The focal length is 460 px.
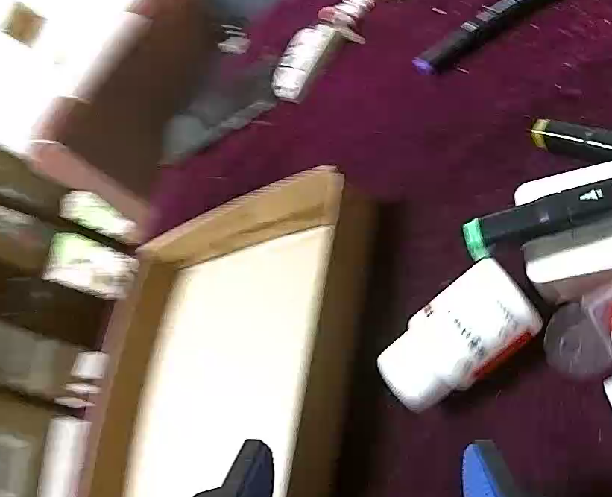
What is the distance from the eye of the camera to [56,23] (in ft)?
5.922

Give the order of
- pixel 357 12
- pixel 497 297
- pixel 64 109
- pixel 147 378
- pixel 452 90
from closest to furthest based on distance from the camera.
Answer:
1. pixel 497 297
2. pixel 452 90
3. pixel 147 378
4. pixel 357 12
5. pixel 64 109

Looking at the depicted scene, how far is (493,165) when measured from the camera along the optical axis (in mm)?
208

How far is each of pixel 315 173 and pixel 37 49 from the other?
246.1cm

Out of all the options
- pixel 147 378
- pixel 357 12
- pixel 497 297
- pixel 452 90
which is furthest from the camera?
pixel 357 12

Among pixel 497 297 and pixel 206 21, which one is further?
pixel 206 21

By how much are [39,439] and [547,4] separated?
3.168m

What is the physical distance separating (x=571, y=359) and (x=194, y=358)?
0.753 ft

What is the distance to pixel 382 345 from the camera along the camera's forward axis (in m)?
0.200

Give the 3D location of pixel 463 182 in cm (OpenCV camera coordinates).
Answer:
(7.6, -3.5, 21.6)

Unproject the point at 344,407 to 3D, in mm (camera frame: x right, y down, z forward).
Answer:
(16, 70, 194)

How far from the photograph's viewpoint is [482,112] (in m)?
0.232

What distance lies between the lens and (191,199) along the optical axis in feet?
1.377

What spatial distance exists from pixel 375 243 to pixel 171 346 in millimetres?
173

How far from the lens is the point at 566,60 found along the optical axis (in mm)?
211

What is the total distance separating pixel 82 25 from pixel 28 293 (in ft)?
5.461

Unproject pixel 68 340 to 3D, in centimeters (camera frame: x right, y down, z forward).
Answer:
(-45.9, 15.2, 78.6)

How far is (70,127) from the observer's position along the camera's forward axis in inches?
46.53

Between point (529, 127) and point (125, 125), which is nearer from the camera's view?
point (529, 127)

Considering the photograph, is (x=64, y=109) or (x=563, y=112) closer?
(x=563, y=112)

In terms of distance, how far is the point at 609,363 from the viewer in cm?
12.6

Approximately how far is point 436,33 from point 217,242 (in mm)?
215

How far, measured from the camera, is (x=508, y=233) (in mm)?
138
